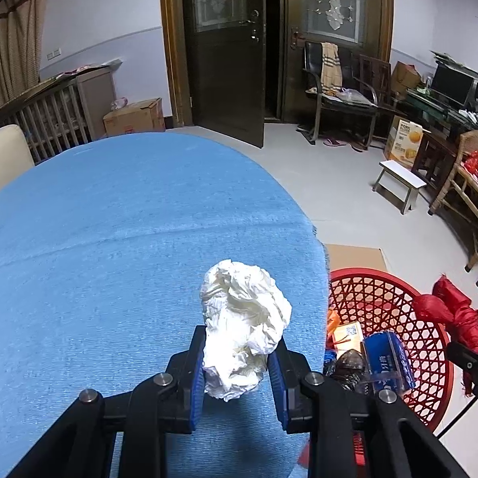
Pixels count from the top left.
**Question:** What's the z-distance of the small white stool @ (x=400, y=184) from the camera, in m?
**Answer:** approx. 1.207 m

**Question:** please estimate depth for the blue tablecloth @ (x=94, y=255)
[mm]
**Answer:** approx. 256 mm

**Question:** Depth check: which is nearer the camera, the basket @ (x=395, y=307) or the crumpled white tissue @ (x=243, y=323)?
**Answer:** the crumpled white tissue

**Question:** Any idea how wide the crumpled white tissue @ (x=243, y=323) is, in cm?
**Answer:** approx. 3.6 cm

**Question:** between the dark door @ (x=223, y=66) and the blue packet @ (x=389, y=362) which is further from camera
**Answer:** the dark door

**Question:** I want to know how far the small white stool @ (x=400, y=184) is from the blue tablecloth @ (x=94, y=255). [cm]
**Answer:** approx. 160.2 cm

